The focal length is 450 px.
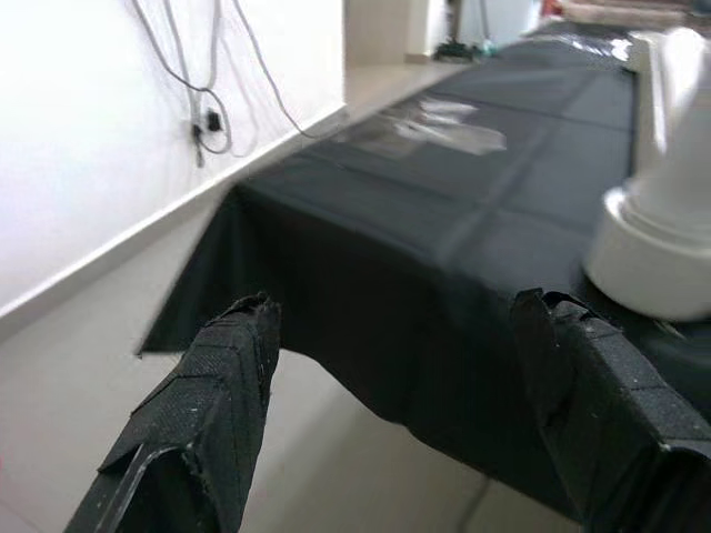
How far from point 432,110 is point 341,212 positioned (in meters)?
0.19

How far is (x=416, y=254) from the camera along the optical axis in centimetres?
24.1

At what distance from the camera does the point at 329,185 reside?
300 mm

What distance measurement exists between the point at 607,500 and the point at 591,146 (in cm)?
34.2

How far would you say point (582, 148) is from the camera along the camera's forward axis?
35.0 cm

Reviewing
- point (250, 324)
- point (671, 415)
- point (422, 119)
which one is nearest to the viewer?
point (671, 415)

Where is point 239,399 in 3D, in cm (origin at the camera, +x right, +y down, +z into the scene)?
(-2.0, 2.3, 7.7)

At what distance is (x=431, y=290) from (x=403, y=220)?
5.3 cm

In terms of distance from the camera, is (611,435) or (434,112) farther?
(434,112)

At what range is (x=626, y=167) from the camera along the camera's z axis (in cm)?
32.5

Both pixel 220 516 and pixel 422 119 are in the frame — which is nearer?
pixel 220 516

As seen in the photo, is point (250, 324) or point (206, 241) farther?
point (206, 241)

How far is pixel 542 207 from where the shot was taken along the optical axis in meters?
0.28

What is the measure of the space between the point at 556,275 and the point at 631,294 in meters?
0.04

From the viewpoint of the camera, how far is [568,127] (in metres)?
0.38

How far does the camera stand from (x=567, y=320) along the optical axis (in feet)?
0.28

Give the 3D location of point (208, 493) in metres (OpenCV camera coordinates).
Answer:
(-0.021, 0.033, 0.064)

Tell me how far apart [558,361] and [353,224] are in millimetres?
190

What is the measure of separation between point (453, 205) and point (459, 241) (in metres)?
0.04

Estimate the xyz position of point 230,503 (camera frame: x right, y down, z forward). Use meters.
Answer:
(-0.020, 0.038, 0.071)

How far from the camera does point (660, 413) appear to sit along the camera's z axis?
0.06 metres

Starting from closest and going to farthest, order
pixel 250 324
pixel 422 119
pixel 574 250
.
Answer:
pixel 250 324
pixel 574 250
pixel 422 119

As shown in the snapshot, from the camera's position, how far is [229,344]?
0.08 metres
